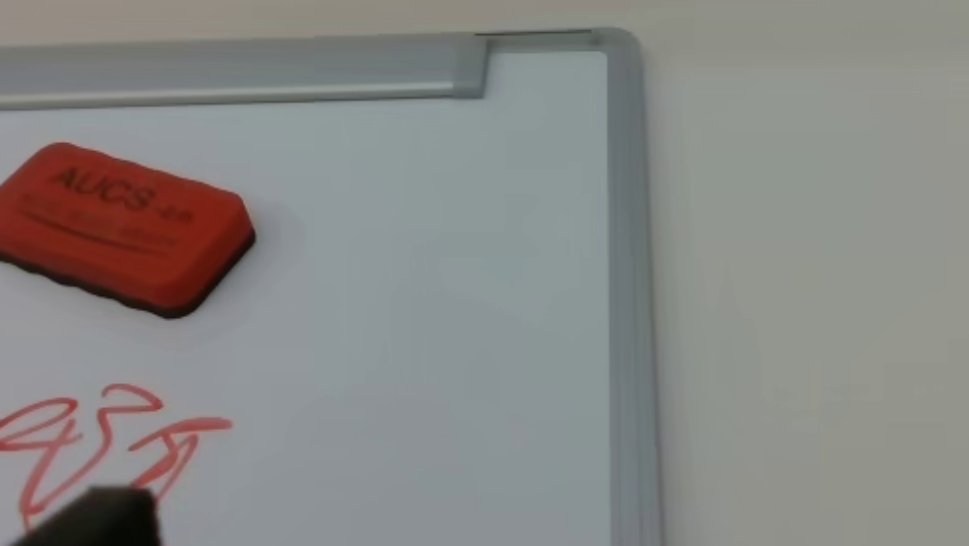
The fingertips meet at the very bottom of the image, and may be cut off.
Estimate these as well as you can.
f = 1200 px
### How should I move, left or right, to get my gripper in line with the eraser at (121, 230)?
Left.

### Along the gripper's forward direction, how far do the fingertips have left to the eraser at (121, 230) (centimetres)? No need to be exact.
~36 cm.

